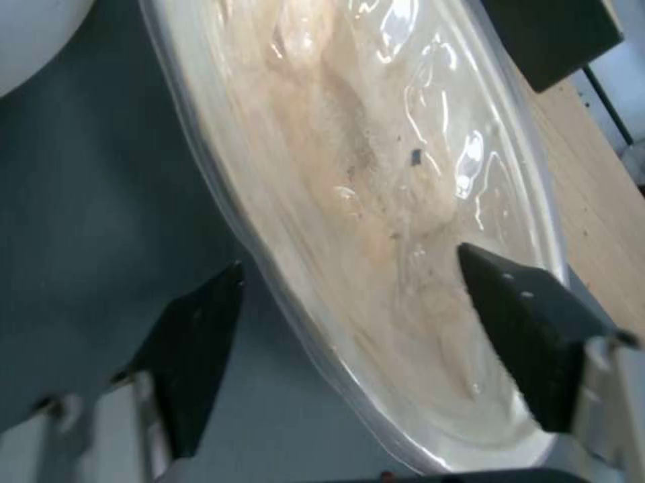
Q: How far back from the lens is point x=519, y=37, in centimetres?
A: about 32.9 centimetres
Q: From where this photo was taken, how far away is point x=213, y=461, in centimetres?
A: about 13.4 centimetres
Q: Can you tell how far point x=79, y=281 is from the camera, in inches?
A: about 4.8 inches
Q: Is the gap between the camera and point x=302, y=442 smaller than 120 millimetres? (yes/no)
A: no
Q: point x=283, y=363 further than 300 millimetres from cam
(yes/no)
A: no
